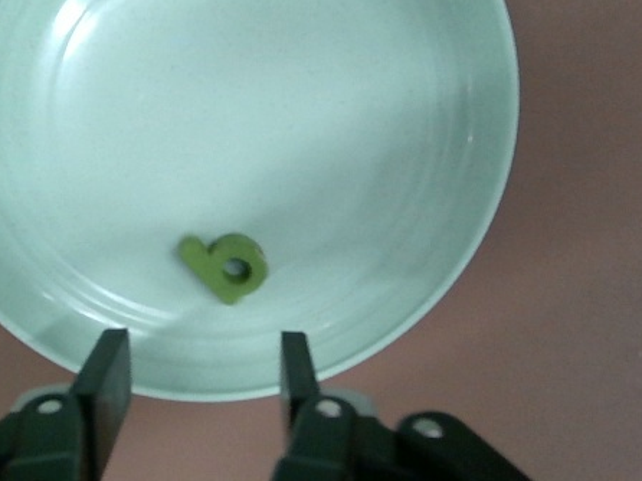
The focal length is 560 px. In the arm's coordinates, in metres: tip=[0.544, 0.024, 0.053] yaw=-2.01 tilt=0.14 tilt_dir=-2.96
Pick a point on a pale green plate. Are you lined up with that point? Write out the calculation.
Pale green plate: at (206, 25)
Where the gripper would land: (203, 288)
Error right in the picture ≈ 0.004 m
Error up in the picture ≈ 0.097 m
Picture right, in the arm's axes = (cos(yaw), sin(yaw)) = (cos(-2.01), sin(-2.01)) = (-0.425, -0.905)
Picture up, in the arm's axes = (-sin(yaw), cos(yaw)) = (0.905, -0.425)
Move = error right × picture right + error up × picture up = 0.004 × (-0.425, -0.905) + 0.097 × (0.905, -0.425) = (0.086, -0.045) m
Target = tip + move = (0.544, 0.024) + (0.086, -0.045) = (0.630, -0.021) m
Distance to move = √(0.086² + (-0.045)²) = 0.097 m
Lined up (within 0.02 m)? 0.097 ≥ 0.02, so no
